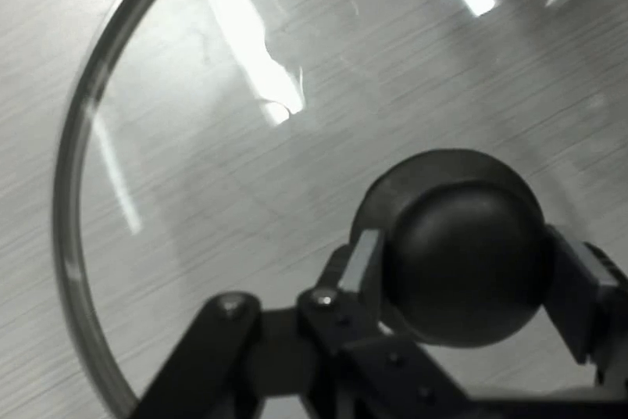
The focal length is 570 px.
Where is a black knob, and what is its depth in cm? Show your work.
Position in the image: (451, 206)
Edge pixels: (418, 155), (492, 343)
Span in the image = √((492 - 418)² + (343 - 155)²) = 202 px
True span ≈ 5.6 cm
Depth = focal length · true span / span in the image = 570 · 5.6 / 202 = 15.8 cm
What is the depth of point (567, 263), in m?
0.149
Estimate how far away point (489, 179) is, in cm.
15.7
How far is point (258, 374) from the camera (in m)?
0.100
